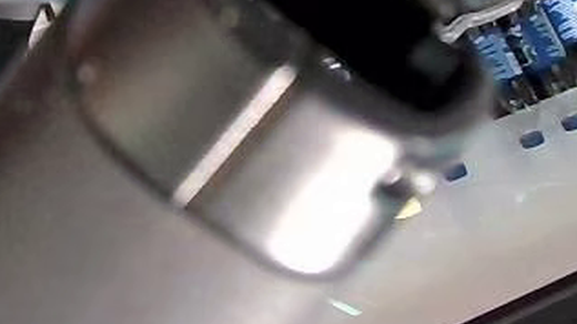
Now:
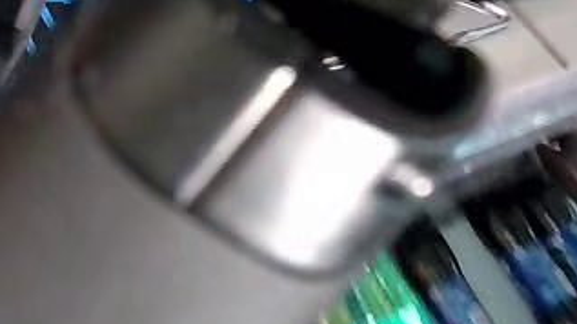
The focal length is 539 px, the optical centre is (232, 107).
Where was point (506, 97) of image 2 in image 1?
out of view
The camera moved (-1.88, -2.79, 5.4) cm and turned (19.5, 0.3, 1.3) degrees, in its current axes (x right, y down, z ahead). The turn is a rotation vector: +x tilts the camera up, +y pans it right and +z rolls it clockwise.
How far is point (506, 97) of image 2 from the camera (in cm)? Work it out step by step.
In image 1: out of view, so can't triangulate
Depth ≈ 42.8 cm
